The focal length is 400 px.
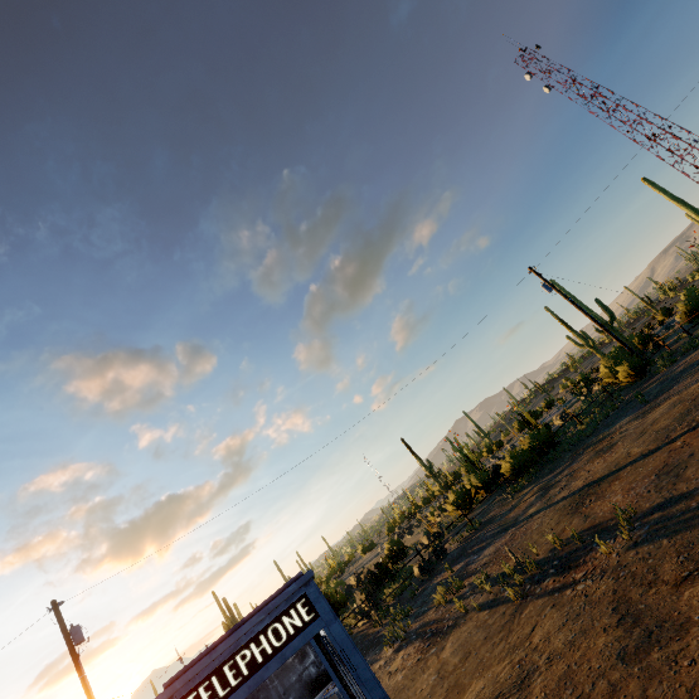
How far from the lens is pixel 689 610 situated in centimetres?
425

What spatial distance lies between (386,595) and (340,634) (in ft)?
59.5

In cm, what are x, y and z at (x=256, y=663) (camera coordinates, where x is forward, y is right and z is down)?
(219, -52, 177)

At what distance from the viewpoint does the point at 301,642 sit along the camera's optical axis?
2248 mm

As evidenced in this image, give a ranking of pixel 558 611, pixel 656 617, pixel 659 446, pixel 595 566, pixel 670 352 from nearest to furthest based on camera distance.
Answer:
pixel 656 617 → pixel 558 611 → pixel 595 566 → pixel 659 446 → pixel 670 352

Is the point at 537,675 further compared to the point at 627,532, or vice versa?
the point at 627,532

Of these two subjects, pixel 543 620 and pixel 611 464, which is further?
pixel 611 464

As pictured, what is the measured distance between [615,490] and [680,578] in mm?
4874

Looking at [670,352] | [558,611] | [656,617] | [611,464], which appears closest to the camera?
[656,617]

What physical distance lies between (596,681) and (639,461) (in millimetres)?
7182

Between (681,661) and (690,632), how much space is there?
1.32 feet

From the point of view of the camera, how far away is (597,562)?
6.70 meters

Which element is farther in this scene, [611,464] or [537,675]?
[611,464]

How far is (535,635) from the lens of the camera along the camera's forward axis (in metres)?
6.05

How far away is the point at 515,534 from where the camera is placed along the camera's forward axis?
39.3 feet

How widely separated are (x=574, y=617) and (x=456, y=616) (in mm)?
4552

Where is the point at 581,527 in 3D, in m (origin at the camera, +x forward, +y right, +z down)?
(8.68, 5.06, 3.91)

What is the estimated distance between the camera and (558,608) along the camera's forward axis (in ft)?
20.6

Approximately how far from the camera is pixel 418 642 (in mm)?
9503

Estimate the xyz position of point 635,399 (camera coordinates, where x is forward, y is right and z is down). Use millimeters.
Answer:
(17527, 12437, 2272)

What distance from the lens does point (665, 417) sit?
11.6 m

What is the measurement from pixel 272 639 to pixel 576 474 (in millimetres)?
13778

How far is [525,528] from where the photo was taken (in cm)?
1178
